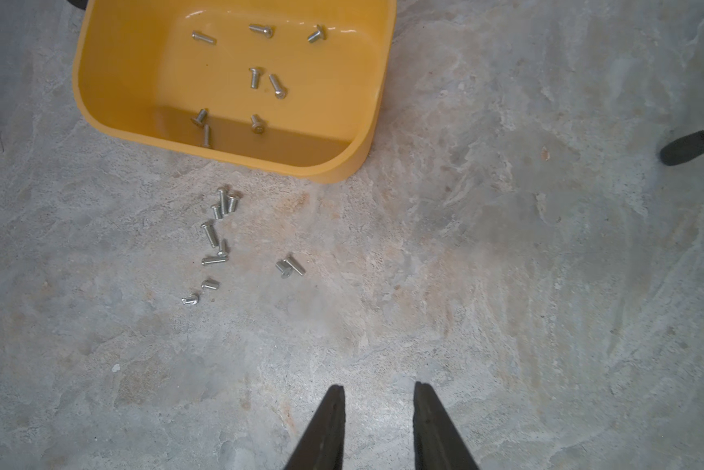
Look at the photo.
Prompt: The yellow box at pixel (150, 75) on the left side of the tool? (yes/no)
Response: yes

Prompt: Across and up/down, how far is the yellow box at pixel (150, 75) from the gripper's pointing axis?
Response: left by 22.7 centimeters, up by 10.3 centimeters

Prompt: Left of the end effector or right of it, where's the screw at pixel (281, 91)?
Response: left

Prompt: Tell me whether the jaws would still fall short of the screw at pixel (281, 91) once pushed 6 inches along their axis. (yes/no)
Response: yes

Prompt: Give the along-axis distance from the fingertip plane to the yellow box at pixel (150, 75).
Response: 24.5 centimeters

